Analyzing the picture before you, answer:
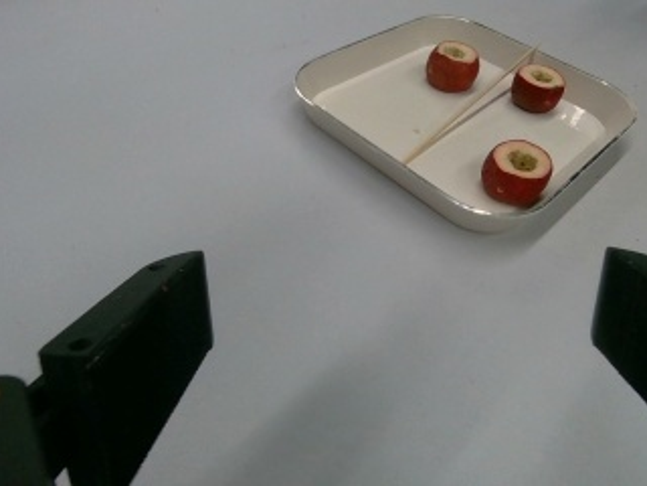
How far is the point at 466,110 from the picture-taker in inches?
9.75

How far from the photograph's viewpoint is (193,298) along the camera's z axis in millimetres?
88

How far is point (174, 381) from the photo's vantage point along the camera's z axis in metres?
0.08

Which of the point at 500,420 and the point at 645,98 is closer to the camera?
the point at 500,420

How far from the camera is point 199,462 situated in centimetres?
13.2

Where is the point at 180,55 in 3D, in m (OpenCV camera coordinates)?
(-0.089, -0.118, 0.284)

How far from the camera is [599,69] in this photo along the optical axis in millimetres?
291

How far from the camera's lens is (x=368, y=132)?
0.763 feet

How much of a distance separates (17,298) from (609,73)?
1.178ft

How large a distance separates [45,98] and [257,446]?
8.85 inches

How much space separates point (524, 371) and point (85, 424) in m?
0.14

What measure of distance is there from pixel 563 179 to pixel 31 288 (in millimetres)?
238

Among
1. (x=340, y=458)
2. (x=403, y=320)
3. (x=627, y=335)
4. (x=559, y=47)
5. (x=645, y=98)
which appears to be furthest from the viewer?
(x=559, y=47)

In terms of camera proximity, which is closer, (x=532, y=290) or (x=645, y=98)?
(x=532, y=290)

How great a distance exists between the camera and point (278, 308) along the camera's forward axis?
0.545 feet

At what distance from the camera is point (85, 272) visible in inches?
6.93

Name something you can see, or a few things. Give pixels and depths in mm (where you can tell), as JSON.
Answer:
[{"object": "tray", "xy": [575, 173]}, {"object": "skewer", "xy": [461, 110], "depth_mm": 246}]

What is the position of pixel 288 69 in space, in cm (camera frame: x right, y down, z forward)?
(-2.2, -10.8, 27.6)
